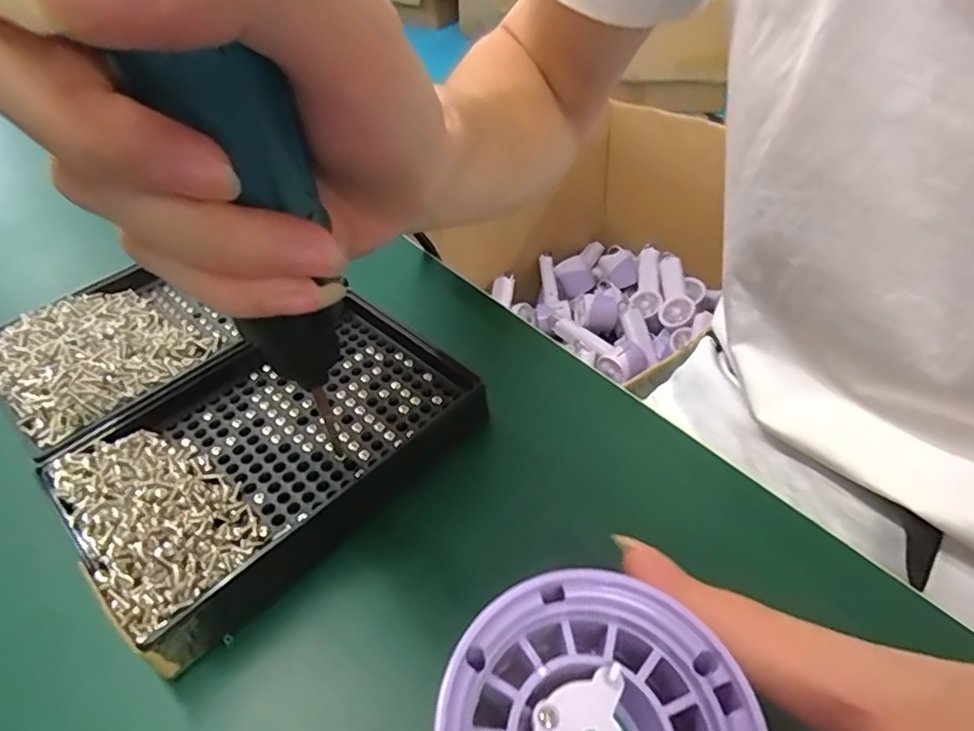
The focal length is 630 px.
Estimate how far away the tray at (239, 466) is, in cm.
22.7
